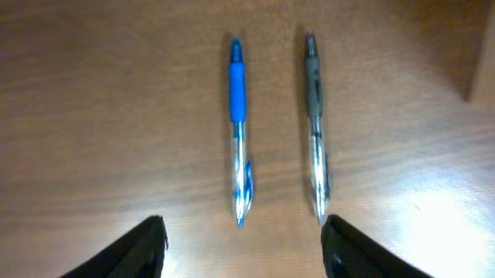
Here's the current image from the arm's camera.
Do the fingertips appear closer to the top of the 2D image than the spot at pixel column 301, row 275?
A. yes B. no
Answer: A. yes
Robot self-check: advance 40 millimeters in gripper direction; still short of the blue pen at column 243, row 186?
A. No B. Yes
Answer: B. Yes
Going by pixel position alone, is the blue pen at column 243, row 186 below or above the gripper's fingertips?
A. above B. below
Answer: A. above
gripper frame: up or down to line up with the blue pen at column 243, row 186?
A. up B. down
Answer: B. down
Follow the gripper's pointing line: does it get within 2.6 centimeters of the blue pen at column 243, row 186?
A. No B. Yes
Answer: A. No
